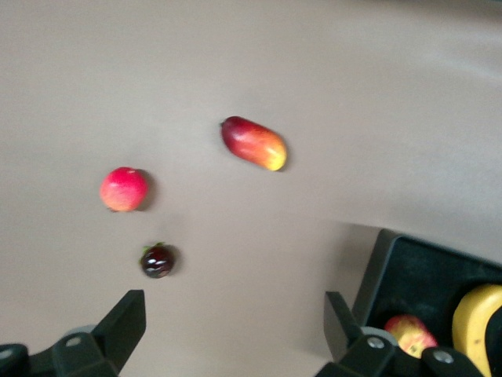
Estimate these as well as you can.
Operator: Which direction, left or right in the image, do you nudge the banana to move it farther from the small dark fruit at pixel <158, 261>?
Robot: right
Operator: Wedging a spacer between the apple and the small dark fruit at pixel <158, 261>, should it be placed just left or right of the apple in the image?
Robot: left
